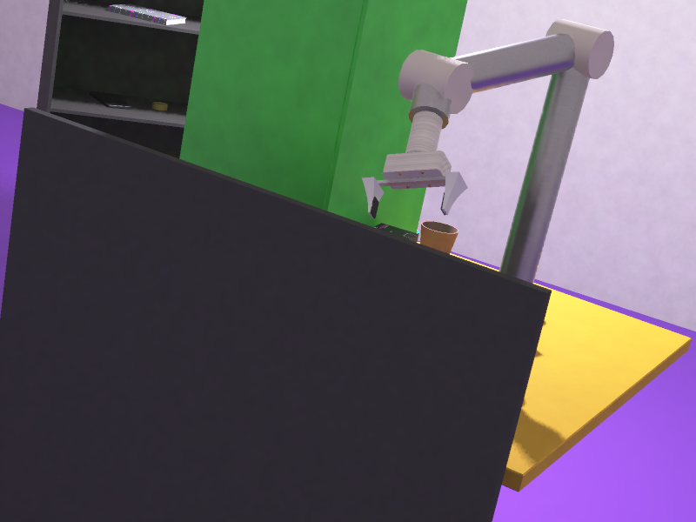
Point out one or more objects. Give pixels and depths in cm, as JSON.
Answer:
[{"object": "cup", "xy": [438, 236], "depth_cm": 267.3}]

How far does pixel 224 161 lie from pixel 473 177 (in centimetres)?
335.0

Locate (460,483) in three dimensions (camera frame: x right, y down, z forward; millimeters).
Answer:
(156, 308, 1679)

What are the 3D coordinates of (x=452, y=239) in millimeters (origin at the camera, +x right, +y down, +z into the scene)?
(233, -47, 2690)

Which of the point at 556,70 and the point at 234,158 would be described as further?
the point at 234,158

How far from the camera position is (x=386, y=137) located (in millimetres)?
2088

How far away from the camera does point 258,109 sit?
209.1cm

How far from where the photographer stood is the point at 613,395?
2.164 m

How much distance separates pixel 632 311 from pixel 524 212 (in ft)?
10.973

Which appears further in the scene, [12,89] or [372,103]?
[12,89]

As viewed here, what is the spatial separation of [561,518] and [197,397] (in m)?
1.659

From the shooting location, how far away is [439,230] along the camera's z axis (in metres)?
2.751

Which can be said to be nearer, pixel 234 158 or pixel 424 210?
pixel 234 158

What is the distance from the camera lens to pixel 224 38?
6.960 feet

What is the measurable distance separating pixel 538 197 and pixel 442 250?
0.737 m

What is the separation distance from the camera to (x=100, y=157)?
1.918 meters

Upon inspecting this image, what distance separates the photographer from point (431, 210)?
5.532m

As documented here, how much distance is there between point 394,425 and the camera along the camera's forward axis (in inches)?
67.68
